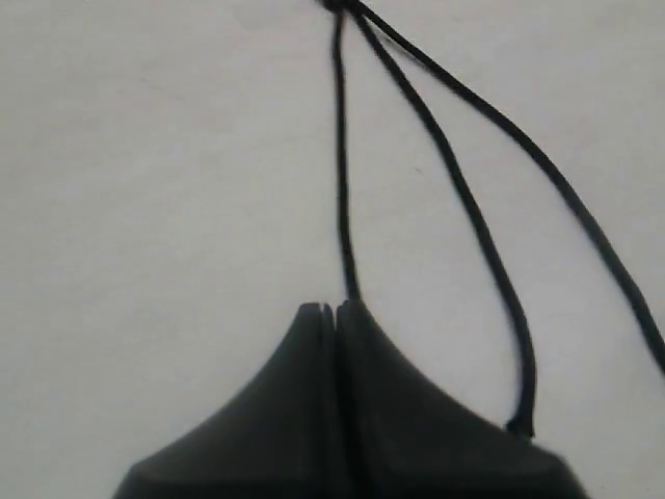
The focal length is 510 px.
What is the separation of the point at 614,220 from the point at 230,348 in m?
0.246

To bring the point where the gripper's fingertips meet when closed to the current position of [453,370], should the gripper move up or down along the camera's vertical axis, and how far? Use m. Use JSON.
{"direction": "down", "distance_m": 0.043}

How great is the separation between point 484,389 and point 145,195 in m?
0.223

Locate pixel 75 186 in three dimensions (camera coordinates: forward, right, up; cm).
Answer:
(31.5, -15.6, 2.4)

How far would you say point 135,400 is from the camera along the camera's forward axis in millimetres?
251

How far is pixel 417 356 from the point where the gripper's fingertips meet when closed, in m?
0.161

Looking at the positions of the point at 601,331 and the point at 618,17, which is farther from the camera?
the point at 618,17

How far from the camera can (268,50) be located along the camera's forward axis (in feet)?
1.287

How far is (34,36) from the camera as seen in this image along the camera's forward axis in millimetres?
384

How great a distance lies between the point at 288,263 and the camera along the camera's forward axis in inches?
11.63

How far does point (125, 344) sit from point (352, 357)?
210 mm

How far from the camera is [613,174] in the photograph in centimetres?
34.3

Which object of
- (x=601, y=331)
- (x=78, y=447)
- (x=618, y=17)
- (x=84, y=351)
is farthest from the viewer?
(x=618, y=17)

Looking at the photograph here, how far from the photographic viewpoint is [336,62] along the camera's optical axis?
1.271 ft

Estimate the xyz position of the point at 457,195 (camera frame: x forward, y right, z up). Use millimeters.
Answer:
(328, 81, 20)

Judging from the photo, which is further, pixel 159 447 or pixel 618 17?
pixel 618 17

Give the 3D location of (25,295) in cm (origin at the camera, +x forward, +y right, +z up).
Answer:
(27.6, -16.3, -3.7)

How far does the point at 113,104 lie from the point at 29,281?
0.443ft

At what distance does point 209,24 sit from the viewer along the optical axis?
15.89 inches

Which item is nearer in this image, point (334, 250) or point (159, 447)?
point (159, 447)

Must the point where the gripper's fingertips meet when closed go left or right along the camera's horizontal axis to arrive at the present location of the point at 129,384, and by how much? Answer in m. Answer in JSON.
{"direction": "left", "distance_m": 0.101}

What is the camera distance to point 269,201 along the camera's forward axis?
318 millimetres

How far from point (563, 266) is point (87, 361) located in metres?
0.267

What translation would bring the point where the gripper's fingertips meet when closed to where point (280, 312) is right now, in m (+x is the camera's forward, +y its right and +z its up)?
(0.160, -0.029, -0.015)

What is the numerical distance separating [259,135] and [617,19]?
1.062 feet

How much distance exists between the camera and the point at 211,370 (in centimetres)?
26.0

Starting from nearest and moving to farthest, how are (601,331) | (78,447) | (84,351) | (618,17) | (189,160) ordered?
(78,447) → (84,351) → (601,331) → (189,160) → (618,17)
